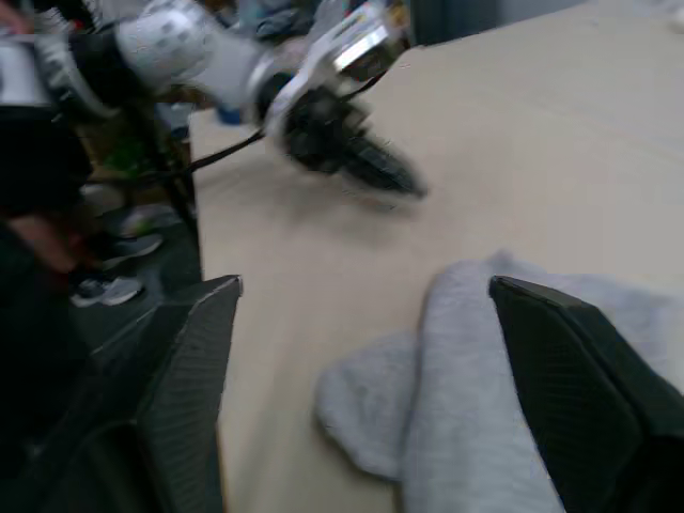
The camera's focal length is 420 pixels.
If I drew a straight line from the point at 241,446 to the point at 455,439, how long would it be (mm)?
108 mm
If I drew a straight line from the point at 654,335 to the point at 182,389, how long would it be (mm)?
232 mm
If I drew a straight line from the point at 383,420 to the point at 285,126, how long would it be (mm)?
215 mm
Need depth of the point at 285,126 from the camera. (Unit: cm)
31.0 cm
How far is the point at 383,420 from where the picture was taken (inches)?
8.0 in
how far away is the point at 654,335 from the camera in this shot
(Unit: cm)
20.7 cm
